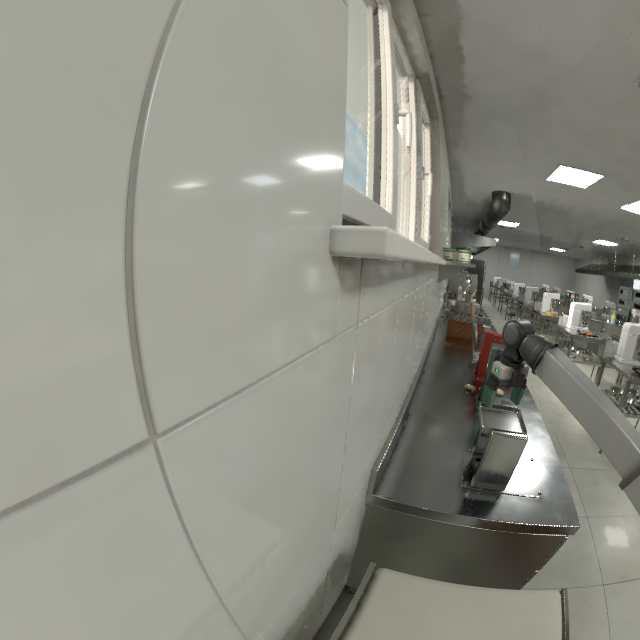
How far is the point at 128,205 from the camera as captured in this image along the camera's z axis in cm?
9.6

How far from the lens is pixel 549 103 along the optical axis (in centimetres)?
120.7

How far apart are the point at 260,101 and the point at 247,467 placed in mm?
264

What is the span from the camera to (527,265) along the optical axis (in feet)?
39.122

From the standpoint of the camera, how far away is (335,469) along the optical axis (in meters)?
0.406

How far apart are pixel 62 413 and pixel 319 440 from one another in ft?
0.949

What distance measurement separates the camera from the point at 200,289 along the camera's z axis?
14.1 cm

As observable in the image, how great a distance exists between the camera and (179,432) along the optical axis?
137 millimetres

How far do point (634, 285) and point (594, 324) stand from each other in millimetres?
6913

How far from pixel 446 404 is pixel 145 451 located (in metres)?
1.376

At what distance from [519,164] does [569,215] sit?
9.656 feet

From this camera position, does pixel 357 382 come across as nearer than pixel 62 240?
No

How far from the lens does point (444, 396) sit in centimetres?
133.3

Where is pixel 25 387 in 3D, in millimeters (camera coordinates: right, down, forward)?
(-107, 25, 62)

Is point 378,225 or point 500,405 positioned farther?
point 500,405

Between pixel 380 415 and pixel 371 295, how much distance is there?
1.208 feet

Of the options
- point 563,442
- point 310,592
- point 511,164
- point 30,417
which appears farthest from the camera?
point 511,164

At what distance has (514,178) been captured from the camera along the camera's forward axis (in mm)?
3072

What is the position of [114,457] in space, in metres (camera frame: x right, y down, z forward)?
(-0.098, 0.065, 0.100)

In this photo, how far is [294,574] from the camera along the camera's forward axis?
1.074 ft

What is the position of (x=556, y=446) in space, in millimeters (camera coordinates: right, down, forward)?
(2192, 1173, 1829)

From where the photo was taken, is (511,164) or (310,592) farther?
(511,164)

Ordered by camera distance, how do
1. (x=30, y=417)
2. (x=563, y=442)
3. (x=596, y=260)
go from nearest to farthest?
(x=30, y=417) < (x=563, y=442) < (x=596, y=260)
